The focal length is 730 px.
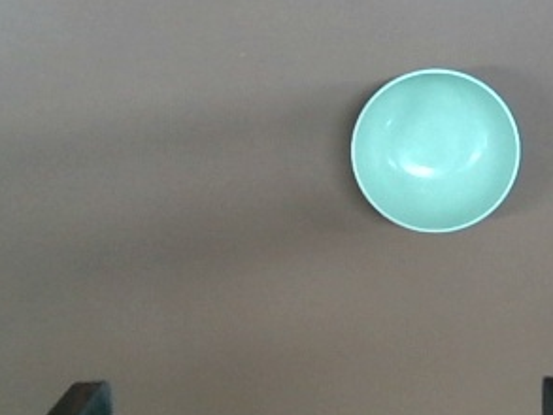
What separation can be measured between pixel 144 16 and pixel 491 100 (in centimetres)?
30.5

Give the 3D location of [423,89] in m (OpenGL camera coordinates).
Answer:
(0.124, 0.100, -0.603)

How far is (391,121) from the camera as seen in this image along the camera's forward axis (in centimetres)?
61.6

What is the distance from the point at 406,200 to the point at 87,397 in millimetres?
495

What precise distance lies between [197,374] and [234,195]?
0.18 meters

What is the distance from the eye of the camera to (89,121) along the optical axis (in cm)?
67.4

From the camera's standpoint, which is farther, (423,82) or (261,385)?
(261,385)

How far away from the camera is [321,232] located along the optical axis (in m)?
0.67

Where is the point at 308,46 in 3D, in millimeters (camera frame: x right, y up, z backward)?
(28, 138, -615)

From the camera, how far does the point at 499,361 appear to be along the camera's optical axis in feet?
2.19

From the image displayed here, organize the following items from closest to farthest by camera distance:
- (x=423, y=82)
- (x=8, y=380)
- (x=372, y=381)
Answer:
(x=423, y=82) → (x=372, y=381) → (x=8, y=380)

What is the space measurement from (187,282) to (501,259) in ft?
0.94

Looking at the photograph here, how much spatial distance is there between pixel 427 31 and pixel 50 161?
35.9 cm

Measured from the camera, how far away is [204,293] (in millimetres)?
704

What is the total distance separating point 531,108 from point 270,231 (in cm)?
25.5

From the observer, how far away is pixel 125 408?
2.486ft

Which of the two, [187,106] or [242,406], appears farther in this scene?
[242,406]

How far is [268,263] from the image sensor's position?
683 millimetres

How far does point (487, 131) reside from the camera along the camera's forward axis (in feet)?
1.97

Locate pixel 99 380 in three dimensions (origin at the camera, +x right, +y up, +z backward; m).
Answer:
(-0.167, -0.163, -0.754)

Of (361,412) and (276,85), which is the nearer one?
(276,85)

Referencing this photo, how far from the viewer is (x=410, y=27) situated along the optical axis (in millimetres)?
593

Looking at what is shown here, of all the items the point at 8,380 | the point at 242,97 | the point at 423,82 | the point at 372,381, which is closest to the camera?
the point at 423,82
